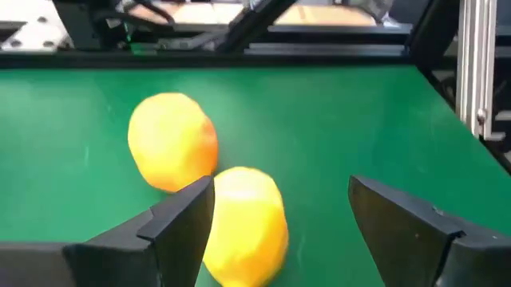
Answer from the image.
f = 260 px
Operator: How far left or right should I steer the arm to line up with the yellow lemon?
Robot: 1.4 cm left
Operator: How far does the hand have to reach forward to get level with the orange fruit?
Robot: 4.4 cm
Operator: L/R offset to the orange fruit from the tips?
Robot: 6.0 cm left
